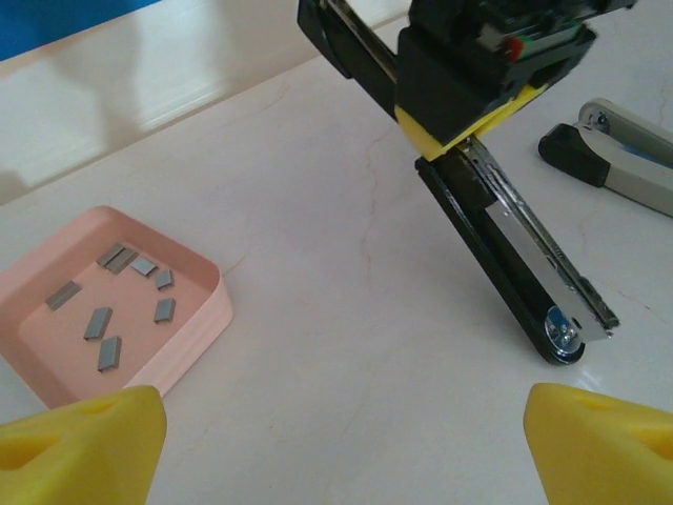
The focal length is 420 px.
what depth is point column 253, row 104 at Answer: 52.9 cm
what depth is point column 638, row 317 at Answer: 26.0 cm
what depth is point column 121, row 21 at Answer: 45.6 cm
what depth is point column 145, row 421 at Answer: 8.7 cm
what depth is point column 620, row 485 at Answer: 6.4 cm
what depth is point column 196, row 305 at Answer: 32.6 cm
